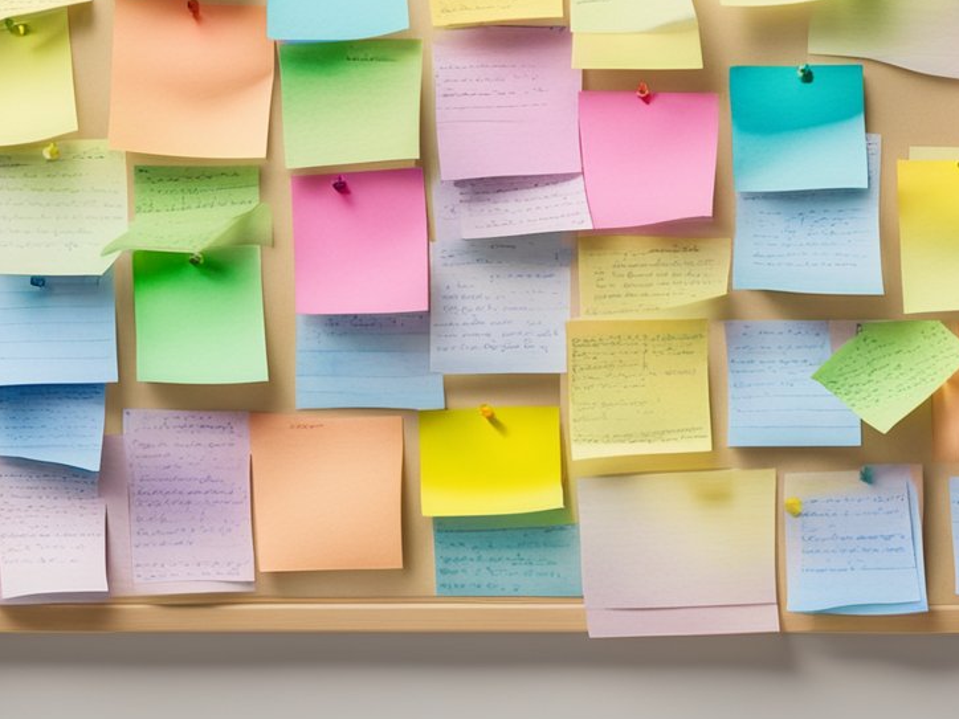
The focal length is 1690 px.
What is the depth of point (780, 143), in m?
0.873
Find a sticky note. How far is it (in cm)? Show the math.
Pixel: (680, 554)
Edges: (582, 559), (775, 547)
Span in pixels = sqrt((775 - 582)**2 + (559 - 547)**2) = 193 px
Actual span ~ 10.1 cm
Distance = focal length * actual span / span in pixels = 1690 * 10.1 / 193 = 88.4 cm
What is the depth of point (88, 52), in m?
0.881
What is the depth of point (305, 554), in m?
0.884
